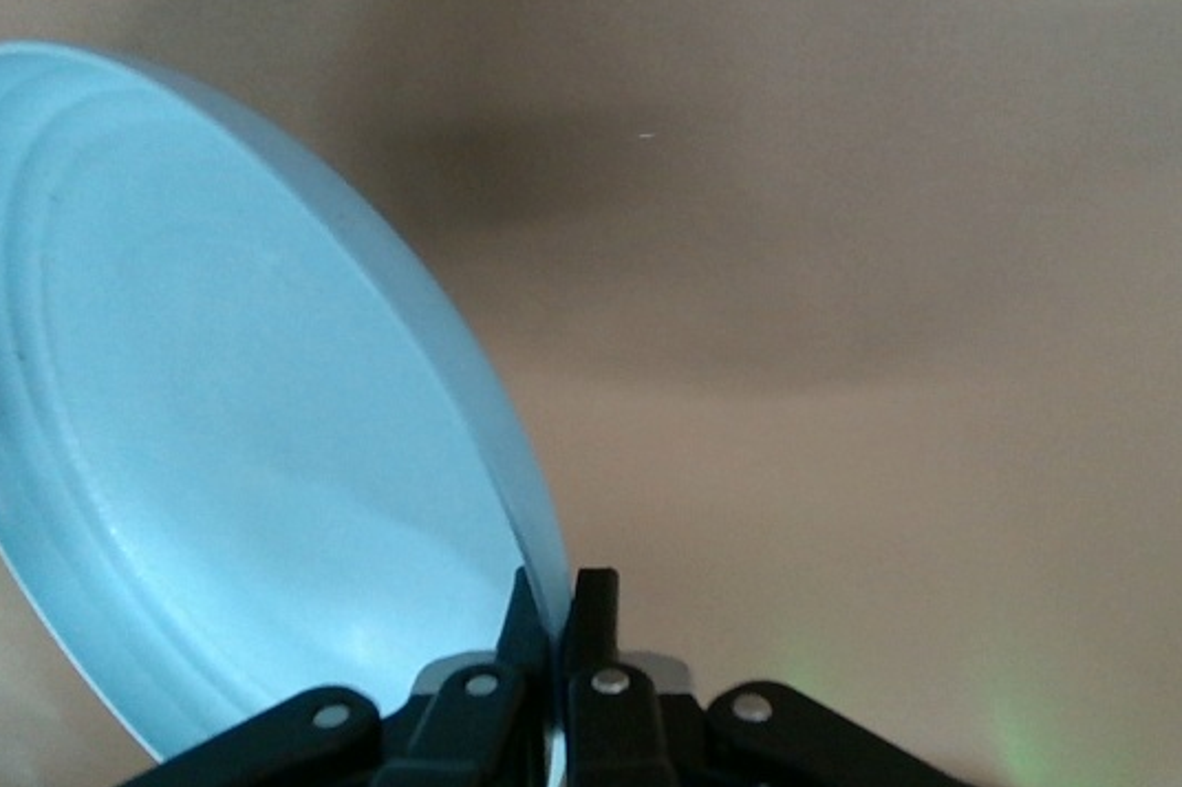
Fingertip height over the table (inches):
6.8
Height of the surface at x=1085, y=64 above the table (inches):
0.0
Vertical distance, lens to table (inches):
10.4
